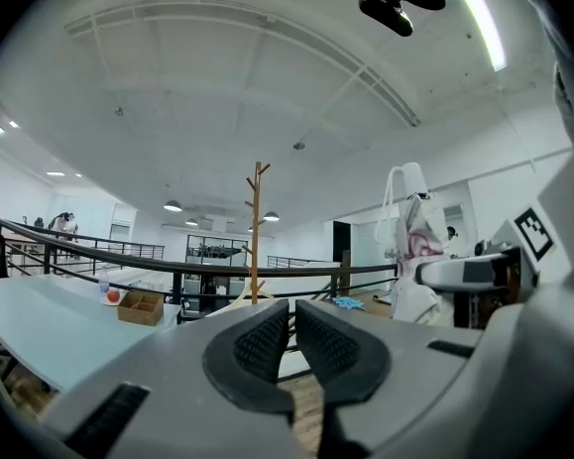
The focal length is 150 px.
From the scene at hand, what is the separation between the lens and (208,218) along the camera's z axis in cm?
568.4

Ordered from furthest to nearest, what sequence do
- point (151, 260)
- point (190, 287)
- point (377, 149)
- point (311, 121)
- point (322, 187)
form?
point (190, 287) → point (322, 187) → point (377, 149) → point (311, 121) → point (151, 260)

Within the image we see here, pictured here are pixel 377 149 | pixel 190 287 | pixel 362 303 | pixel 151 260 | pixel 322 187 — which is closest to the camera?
pixel 151 260

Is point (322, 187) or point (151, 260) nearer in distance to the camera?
point (151, 260)

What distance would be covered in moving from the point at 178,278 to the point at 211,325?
1.152m

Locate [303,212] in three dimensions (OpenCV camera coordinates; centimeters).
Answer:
(54.8, -55.0, 483.4)

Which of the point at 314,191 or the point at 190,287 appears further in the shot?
the point at 190,287

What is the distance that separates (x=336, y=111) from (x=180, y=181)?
14.343 ft

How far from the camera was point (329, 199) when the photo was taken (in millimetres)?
3972

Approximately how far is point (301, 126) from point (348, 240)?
13.322 ft

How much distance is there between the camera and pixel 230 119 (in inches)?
90.32

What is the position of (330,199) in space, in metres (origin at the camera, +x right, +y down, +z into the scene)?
(1.191, -0.814, 3.955)

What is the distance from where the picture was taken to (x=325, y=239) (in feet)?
16.076

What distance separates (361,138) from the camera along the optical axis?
272.1 centimetres

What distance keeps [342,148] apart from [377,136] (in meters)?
0.813

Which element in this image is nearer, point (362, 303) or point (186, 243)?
point (362, 303)

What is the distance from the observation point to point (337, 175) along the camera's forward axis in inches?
144.07

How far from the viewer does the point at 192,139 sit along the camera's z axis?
8.392 ft

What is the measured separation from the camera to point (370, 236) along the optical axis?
4986mm

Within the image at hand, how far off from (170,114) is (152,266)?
2853mm

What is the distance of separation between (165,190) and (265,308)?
563.6 centimetres

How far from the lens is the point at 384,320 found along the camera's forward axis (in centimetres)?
6.1

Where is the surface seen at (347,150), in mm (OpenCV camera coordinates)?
(1409, -1856, 3109)
